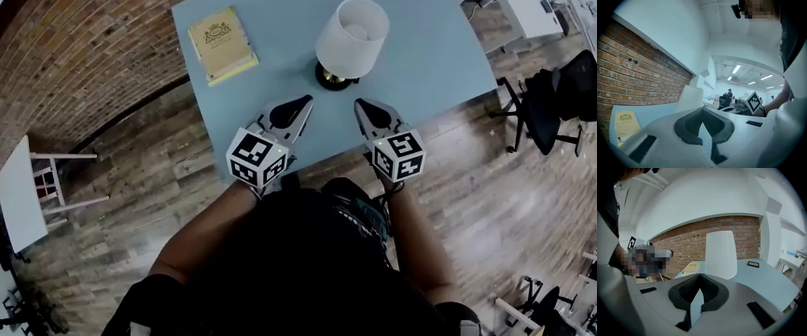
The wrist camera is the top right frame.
### Distance of the spot at pixel [679, 40] from the lens in m? Just the number.
0.512

### Distance of the shade @ [690, 98] from the lens in m? Just the number.
0.251

### Distance of the spot at pixel [735, 65] from the lens in m? Just the number.
2.889

### Distance of the spot at pixel [658, 74] from the lens in m? Just the number.
0.490

### Distance of the spot at pixel [726, 52] from the lens in m? Just the number.
1.200

### Distance of the spot at pixel [709, 68] from the lens in m? Just the number.
1.265

### Along the viewing direction, how far away is the spot at pixel [723, 101] in m? Just the number.
1.759

### Tell me if the spot at pixel [690, 89] is nearer to the camera than 0.62 m. Yes or no?
yes

